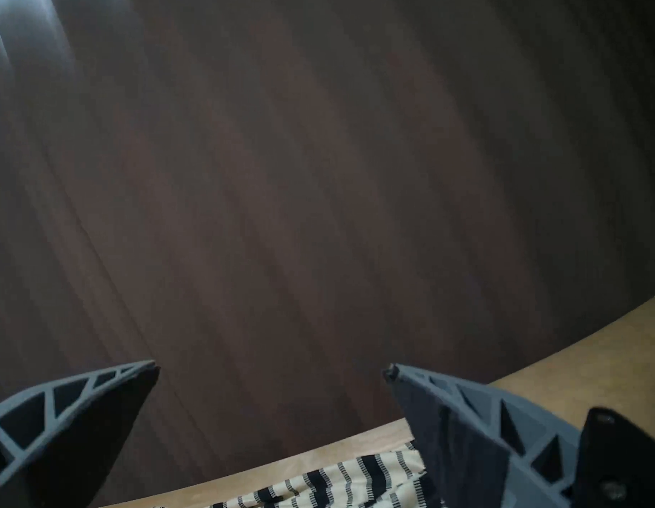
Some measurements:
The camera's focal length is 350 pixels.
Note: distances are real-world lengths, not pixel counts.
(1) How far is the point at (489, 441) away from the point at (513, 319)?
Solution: 880mm
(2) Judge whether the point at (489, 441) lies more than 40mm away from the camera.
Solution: yes
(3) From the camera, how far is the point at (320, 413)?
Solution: 937mm
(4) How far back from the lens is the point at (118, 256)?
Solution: 925mm
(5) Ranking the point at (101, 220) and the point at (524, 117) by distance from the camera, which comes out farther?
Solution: the point at (101, 220)
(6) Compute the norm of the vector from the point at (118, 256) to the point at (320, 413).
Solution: 730mm
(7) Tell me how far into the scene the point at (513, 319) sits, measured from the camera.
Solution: 838mm
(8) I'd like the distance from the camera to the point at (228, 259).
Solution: 886mm
